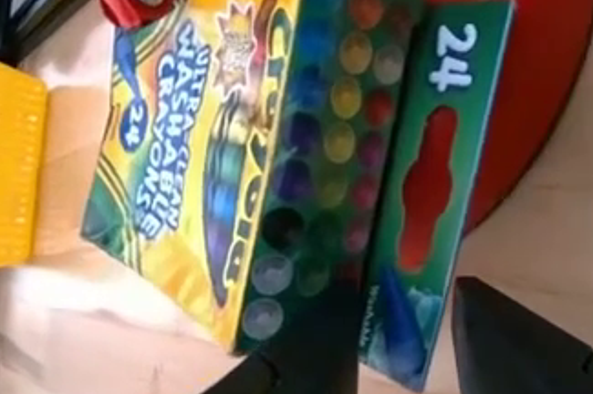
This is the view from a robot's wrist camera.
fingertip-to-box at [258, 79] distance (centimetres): 5.1
